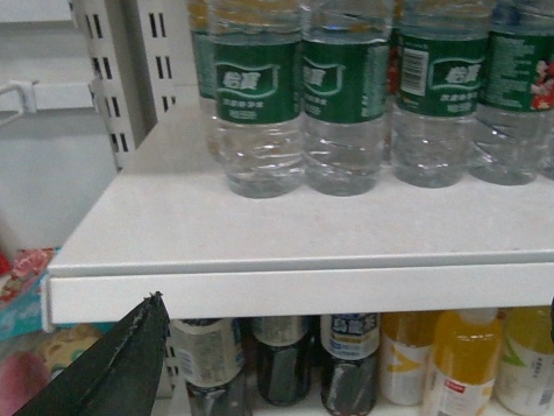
far object the surface at (38, 346) vs the surface at (383, 89): the surface at (38, 346)
the surface at (414, 138) distance from lens: 0.35 m
the surface at (157, 328) depth: 0.10 m
depth to the surface at (311, 150): 0.35 m
more distant of the surface at (489, 346) / the surface at (299, 251): the surface at (489, 346)
